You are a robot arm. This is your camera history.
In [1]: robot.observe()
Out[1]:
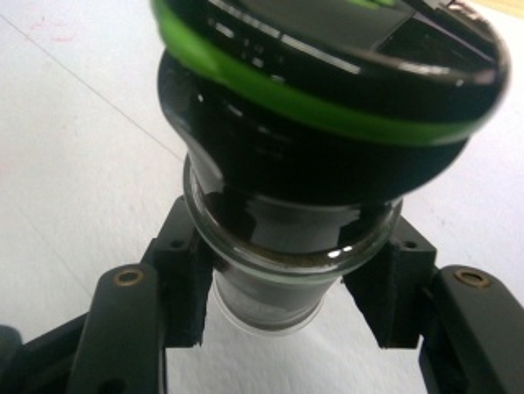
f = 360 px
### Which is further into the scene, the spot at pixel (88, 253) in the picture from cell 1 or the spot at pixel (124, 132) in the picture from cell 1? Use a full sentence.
When the spot at pixel (88, 253) in the picture from cell 1 and the spot at pixel (124, 132) in the picture from cell 1 are compared by camera distance, the farther is the spot at pixel (124, 132) in the picture from cell 1.

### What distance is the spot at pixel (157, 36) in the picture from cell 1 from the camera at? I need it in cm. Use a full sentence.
The spot at pixel (157, 36) in the picture from cell 1 sits 30.3 centimetres from the camera.

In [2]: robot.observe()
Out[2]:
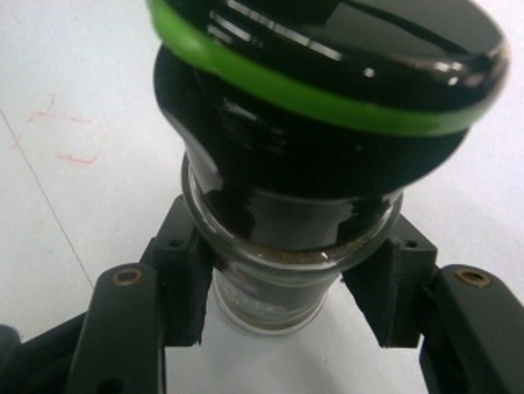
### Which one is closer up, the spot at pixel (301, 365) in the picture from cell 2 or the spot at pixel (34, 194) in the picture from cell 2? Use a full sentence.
When the spot at pixel (301, 365) in the picture from cell 2 and the spot at pixel (34, 194) in the picture from cell 2 are compared by distance to the camera, the closer is the spot at pixel (301, 365) in the picture from cell 2.

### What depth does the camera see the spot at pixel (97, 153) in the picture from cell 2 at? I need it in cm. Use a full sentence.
Along the camera's viewing axis, the spot at pixel (97, 153) in the picture from cell 2 is 16.2 centimetres out.

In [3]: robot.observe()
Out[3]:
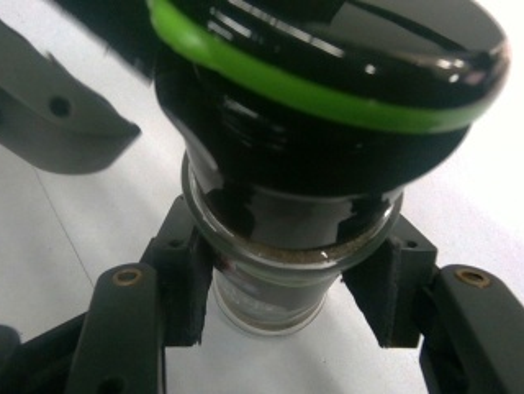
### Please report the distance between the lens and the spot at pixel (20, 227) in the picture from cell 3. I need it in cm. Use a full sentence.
Measured from the camera, the spot at pixel (20, 227) in the picture from cell 3 is 14.3 centimetres away.

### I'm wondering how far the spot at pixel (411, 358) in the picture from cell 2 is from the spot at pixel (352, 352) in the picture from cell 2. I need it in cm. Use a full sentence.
In the real scene, the spot at pixel (352, 352) in the picture from cell 2 and the spot at pixel (411, 358) in the picture from cell 2 are separated by 2.0 centimetres, point to point.

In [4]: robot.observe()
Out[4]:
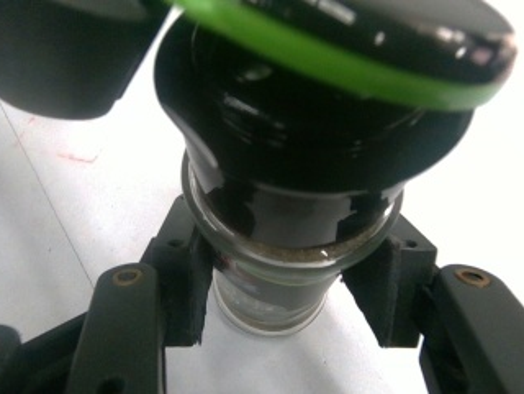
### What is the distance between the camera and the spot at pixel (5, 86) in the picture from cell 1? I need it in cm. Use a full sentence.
The camera's distance to the spot at pixel (5, 86) in the picture from cell 1 comes out to 26.9 centimetres.

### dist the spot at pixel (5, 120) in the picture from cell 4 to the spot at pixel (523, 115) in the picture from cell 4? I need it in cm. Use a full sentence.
As the crow flies, the spot at pixel (5, 120) in the picture from cell 4 to the spot at pixel (523, 115) in the picture from cell 4 is 25.7 centimetres.

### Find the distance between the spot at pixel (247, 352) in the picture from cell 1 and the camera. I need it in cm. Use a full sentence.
As far as I can tell, the spot at pixel (247, 352) in the picture from cell 1 is 16.9 centimetres from the camera.

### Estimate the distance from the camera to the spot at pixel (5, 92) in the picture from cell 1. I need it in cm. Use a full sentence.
The estimated depth of the spot at pixel (5, 92) in the picture from cell 1 from the camera is 26.4 centimetres.

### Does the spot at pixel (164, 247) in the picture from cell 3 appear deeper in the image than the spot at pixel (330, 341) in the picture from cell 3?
no

